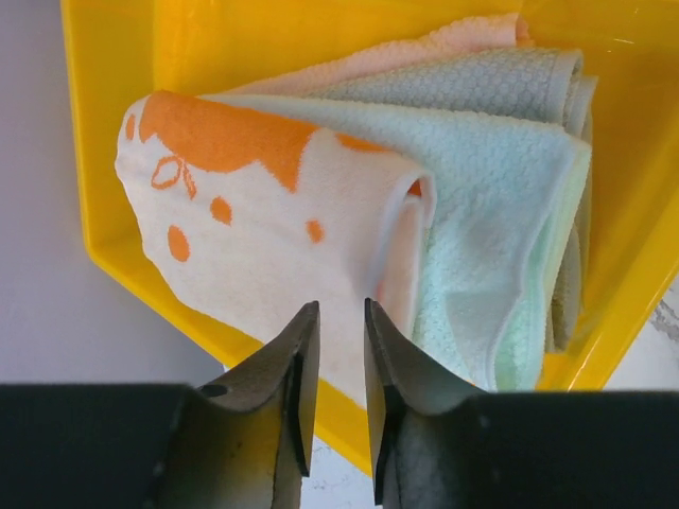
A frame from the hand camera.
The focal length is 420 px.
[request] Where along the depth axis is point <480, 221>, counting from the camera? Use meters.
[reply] 0.16 m
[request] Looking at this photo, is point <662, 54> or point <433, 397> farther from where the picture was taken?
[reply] Point <662, 54>
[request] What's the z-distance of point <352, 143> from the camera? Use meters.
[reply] 0.17 m
